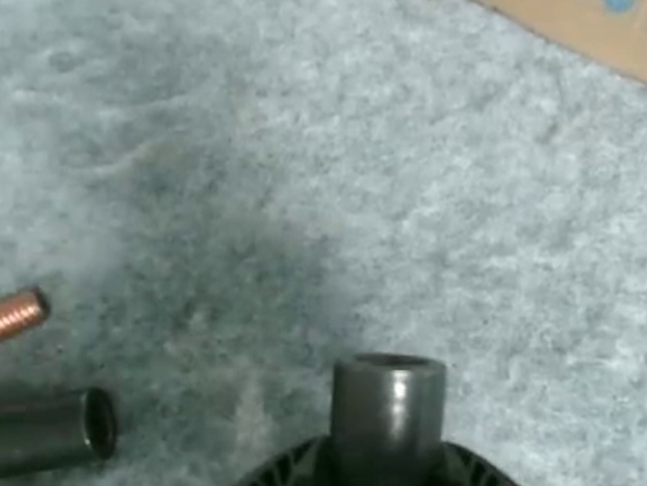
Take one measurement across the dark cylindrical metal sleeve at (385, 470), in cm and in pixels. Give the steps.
Real span ≈ 1.7 cm
Edges: (329, 468), (431, 473)
Span in pixels = √((431 − 329)² + (473 − 468)²) = 102 px
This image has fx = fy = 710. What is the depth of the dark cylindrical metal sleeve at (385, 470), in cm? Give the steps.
Depth = focal length × real span / span in pixels = 710 × 1.7 / 102 = 11.8 cm
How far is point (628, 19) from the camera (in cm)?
17.8
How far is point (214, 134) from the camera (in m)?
0.192
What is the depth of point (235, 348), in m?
0.179
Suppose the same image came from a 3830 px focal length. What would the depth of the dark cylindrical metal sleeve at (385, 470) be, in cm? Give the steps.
Depth = focal length × real span / span in pixels = 3830 × 1.7 / 102 = 63.8 cm
